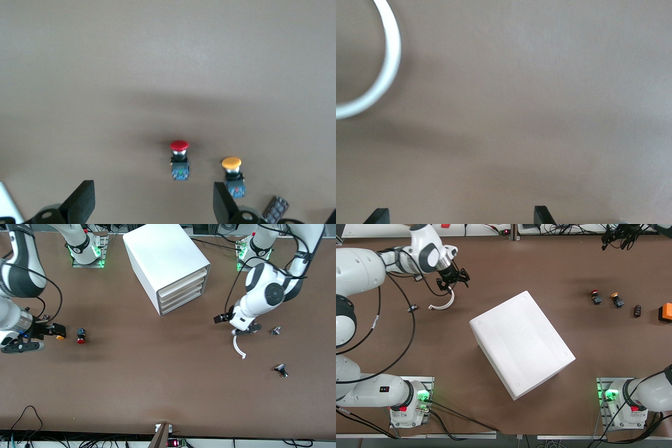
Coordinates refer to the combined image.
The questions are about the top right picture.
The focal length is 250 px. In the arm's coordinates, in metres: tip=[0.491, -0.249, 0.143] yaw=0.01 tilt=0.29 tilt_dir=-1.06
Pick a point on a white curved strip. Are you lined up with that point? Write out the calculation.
White curved strip: pixel (392, 62)
Where the gripper would land: (453, 132)
Error right in the picture ~ -0.057 m
Error up in the picture ~ 0.088 m
Picture right, in the arm's axes = (cos(yaw), sin(yaw)) = (cos(0.01), sin(0.01)) = (1.000, 0.010)
Picture up, in the arm's axes = (-sin(yaw), cos(yaw)) = (-0.010, 1.000)
Move = error right * picture right + error up * picture up = -0.057 * (1.000, 0.010) + 0.088 * (-0.010, 1.000) = (-0.058, 0.087) m
Goal = tip + move = (0.491, -0.249) + (-0.058, 0.087) = (0.433, -0.162) m
Length of the move = sqrt((-0.058)**2 + 0.087**2) = 0.105 m
Lined up (within 0.02 m)? 0.105 >= 0.02, so no
